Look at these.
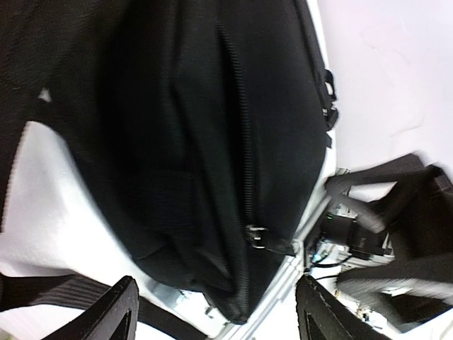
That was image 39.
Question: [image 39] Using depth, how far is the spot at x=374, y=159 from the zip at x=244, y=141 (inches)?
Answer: About 21.2 inches

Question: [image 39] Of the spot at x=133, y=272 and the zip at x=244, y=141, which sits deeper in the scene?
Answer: The spot at x=133, y=272

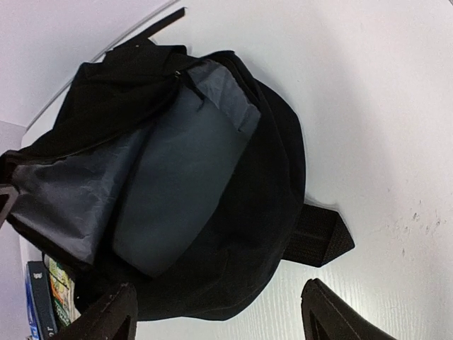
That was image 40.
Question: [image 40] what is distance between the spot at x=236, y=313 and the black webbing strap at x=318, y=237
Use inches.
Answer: About 4.6 inches

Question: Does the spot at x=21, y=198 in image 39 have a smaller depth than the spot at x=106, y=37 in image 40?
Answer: Yep

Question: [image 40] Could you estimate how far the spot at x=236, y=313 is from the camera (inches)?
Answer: About 9.0 inches

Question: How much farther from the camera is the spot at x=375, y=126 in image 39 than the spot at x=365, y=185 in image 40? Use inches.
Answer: 11.4 inches

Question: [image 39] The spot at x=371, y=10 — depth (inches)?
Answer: About 14.7 inches

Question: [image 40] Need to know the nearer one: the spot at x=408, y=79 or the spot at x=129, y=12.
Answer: The spot at x=408, y=79

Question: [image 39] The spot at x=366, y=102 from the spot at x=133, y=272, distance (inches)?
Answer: About 22.0 inches

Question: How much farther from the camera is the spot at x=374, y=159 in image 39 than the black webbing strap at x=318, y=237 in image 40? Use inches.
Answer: 12.3 inches

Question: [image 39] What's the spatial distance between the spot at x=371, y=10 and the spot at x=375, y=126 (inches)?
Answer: About 10.6 inches

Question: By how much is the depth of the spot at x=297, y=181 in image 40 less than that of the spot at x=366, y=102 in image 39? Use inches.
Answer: 10.7 inches

